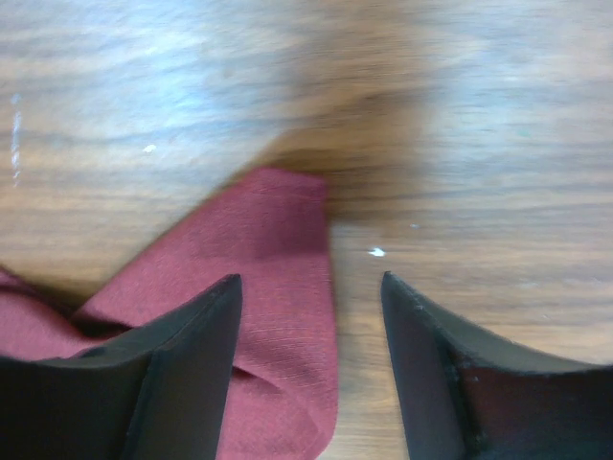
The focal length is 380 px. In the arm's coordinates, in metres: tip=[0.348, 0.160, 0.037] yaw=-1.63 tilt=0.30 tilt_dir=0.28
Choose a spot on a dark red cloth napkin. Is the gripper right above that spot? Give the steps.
Dark red cloth napkin: at (261, 230)
Spot straight below the gripper: (316, 247)
Offset right in the picture ≈ -0.024 m
Offset up in the picture ≈ 0.007 m
Picture right, in the arm's axes = (cos(yaw), sin(yaw)) = (cos(-1.63), sin(-1.63)) = (-0.059, -0.998)
Picture up, in the arm's axes = (-sin(yaw), cos(yaw)) = (0.998, -0.059)
Move = offset right × picture right + offset up × picture up = -0.024 × (-0.059, -0.998) + 0.007 × (0.998, -0.059) = (0.008, 0.024) m
Goal = tip + move = (0.348, 0.160) + (0.008, 0.024) = (0.356, 0.184) m
Distance to move = √(0.008² + 0.024²) = 0.025 m
Lined up (within 0.02 m)? 0.025 ≥ 0.02, so no
